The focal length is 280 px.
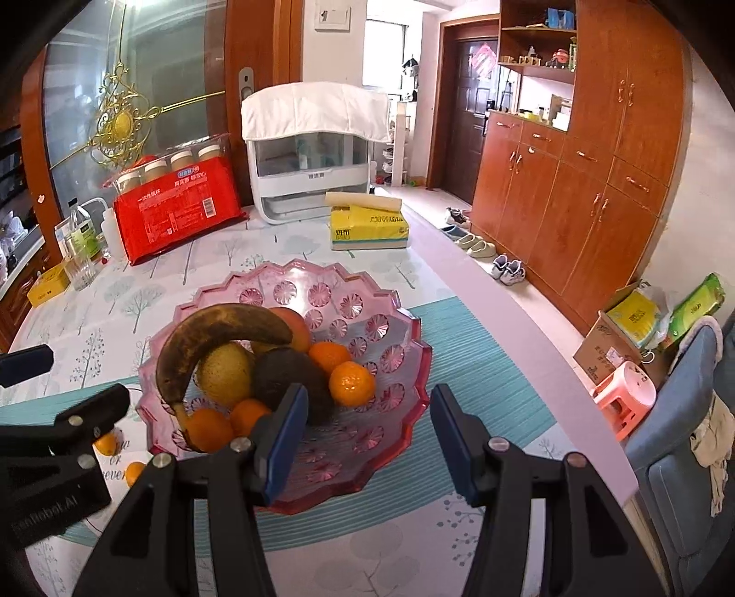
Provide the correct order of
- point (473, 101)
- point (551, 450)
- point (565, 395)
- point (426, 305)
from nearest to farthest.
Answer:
point (551, 450) → point (565, 395) → point (426, 305) → point (473, 101)

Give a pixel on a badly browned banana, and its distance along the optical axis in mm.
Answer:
(215, 331), 207 mm

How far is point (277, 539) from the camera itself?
0.169m

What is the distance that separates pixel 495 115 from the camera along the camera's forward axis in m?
1.490

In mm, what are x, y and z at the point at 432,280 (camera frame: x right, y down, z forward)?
(101, -56, 430)

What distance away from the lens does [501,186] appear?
5.625 feet

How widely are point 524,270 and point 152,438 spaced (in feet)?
6.777

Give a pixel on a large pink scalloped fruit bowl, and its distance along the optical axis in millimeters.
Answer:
[367,294], 307 millimeters

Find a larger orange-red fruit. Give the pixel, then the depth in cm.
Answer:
(294, 329), 25.7 cm

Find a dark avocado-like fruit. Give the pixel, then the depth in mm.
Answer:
(294, 372), 216 mm

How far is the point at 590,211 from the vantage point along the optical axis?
3.679ft

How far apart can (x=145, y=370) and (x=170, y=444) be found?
83mm

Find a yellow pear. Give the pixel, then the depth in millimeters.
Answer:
(225, 372), 211 millimeters

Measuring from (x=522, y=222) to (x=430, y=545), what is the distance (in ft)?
6.464

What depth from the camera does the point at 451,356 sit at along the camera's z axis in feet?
1.052

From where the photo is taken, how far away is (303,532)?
177mm

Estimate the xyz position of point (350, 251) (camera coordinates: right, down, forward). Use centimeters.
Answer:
(-3.2, -11.3, 48.4)

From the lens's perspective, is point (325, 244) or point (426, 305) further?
point (325, 244)

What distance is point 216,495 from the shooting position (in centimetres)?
5.2

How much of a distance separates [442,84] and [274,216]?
3.016 m

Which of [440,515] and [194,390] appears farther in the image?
[194,390]

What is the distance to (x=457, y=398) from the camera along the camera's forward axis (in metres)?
0.280
